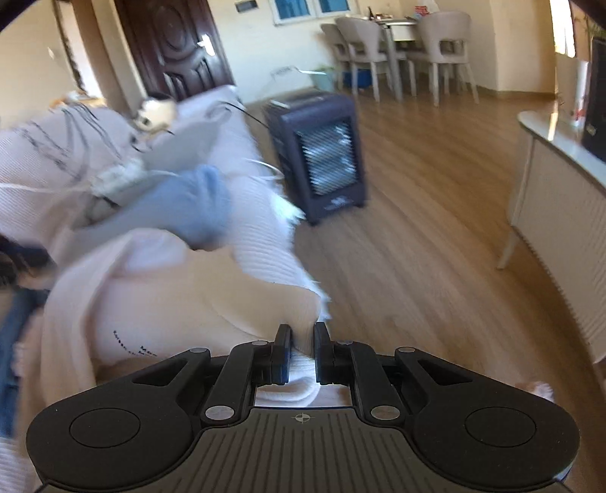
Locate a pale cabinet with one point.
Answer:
(561, 197)

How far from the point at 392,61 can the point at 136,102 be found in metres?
2.548

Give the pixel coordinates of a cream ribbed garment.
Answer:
(197,296)

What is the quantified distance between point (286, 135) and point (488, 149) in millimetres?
1154

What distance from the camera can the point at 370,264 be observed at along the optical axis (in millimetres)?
814

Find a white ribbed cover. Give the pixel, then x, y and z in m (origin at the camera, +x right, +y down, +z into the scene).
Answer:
[261, 228], at (-0.062, -0.050, 0.398)

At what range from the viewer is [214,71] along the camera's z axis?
266.7 cm

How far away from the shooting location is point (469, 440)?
0.140 ft

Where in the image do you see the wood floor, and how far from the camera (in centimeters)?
(417,247), 82.3 centimeters

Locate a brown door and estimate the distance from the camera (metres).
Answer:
(174, 46), 2.323 metres

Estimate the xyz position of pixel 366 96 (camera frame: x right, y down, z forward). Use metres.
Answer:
(0.577, -1.565, 2.295)

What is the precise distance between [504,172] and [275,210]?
45.50 inches

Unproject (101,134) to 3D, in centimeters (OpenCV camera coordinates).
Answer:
(-97.8, -61.8, 99.5)

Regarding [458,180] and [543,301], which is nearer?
[543,301]

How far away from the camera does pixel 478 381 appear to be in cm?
6.2

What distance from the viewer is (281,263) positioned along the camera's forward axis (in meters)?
0.360

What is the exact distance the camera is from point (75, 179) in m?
0.725

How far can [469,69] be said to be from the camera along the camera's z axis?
65.50 inches

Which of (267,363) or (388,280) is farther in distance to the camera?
(388,280)

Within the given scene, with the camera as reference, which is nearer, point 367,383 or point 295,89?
point 367,383

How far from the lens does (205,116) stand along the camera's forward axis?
1182 mm

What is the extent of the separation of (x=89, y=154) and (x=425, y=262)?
1323 mm

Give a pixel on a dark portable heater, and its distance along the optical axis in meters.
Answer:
[322,159], 0.848 meters
